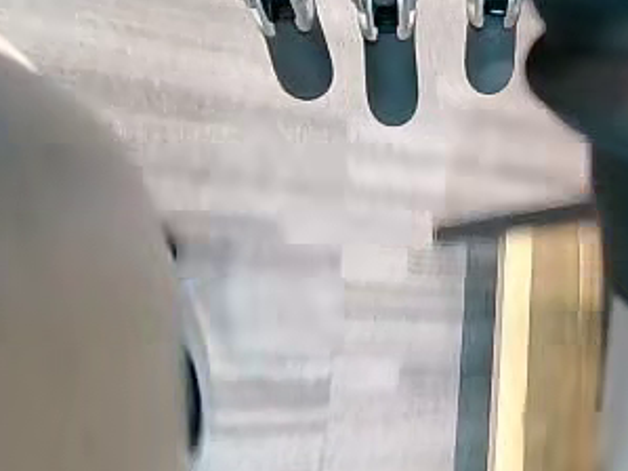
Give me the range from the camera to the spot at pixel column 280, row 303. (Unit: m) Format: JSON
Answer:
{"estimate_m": 0.588}
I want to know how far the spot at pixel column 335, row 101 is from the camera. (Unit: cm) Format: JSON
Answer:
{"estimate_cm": 61.6}
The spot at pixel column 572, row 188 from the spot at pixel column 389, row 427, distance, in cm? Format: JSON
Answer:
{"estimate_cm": 34.4}
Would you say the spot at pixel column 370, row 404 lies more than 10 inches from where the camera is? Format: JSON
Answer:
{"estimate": true}
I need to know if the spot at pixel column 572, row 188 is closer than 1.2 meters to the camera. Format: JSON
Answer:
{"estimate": true}
